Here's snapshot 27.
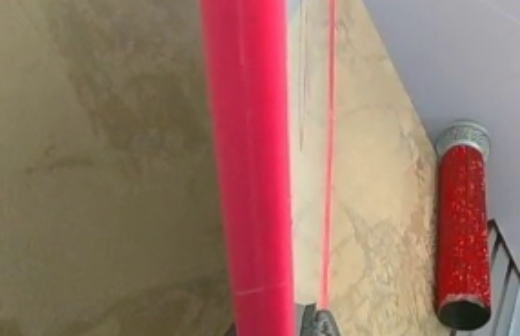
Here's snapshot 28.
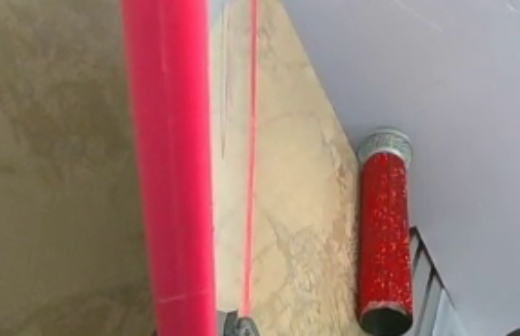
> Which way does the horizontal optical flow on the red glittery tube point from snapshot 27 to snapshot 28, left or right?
Left.
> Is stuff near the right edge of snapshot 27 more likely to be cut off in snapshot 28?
No.
